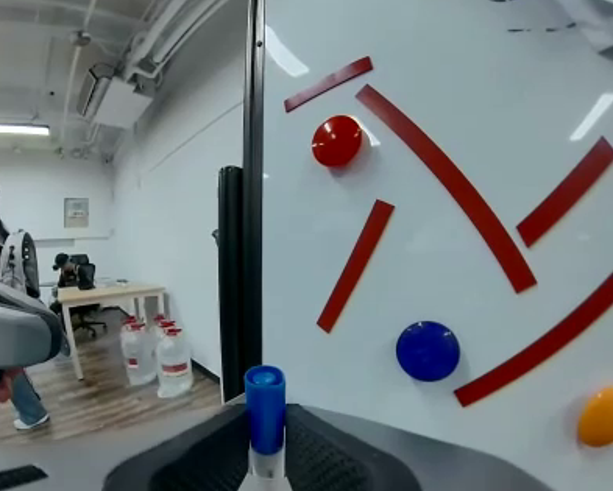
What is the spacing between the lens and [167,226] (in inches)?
85.19

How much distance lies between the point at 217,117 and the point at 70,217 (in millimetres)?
3504

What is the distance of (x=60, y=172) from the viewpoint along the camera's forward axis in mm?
2753

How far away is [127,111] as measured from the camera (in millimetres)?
2300

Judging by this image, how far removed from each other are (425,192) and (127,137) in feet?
15.034

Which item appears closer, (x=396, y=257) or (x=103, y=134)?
(x=396, y=257)

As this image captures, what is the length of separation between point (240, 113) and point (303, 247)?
1.754 meters

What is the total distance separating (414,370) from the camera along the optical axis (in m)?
0.099

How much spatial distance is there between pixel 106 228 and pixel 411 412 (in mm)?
4871

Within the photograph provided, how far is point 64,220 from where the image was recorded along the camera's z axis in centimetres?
280.0

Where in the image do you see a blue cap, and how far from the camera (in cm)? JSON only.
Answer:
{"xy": [264, 412], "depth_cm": 8.5}

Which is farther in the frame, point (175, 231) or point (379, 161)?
point (175, 231)

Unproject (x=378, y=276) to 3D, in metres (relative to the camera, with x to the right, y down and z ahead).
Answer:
(0.037, 0.015, 0.121)

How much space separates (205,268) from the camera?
1.745 metres

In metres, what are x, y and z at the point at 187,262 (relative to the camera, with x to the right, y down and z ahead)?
(-1.038, 0.128, 1.903)

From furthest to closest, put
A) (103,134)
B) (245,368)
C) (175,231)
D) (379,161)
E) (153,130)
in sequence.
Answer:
(103,134)
(153,130)
(175,231)
(245,368)
(379,161)

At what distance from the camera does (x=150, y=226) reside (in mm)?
2443

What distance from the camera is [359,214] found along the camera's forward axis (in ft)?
0.423
